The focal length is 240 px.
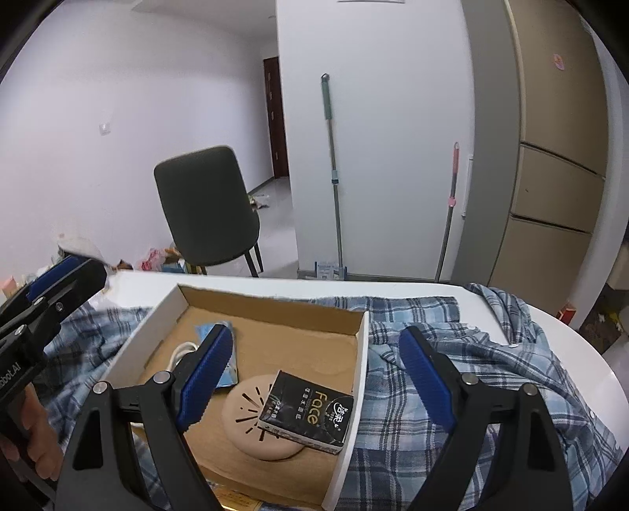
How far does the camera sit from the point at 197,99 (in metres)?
1.912

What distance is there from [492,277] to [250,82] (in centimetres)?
378.6

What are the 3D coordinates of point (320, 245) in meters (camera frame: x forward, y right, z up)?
(1.448, 0.041, 0.100)

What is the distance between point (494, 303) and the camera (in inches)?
10.32

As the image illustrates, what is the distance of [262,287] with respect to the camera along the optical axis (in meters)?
0.354

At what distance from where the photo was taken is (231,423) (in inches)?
6.31

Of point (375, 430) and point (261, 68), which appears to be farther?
point (261, 68)

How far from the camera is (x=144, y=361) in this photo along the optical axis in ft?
0.716

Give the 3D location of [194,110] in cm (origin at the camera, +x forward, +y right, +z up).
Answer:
(192.5, -123.4, 158.5)

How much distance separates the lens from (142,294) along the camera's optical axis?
1.150ft

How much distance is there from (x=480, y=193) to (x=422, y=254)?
52.3 cm

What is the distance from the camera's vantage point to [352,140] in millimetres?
1075

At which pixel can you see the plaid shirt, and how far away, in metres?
[452, 322], 0.258 metres

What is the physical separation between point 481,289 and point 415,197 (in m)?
0.981

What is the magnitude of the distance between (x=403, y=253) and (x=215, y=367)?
4.516 ft

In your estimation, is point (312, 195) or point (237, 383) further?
point (312, 195)

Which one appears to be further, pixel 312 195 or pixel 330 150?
pixel 312 195

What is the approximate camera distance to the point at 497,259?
0.715 metres
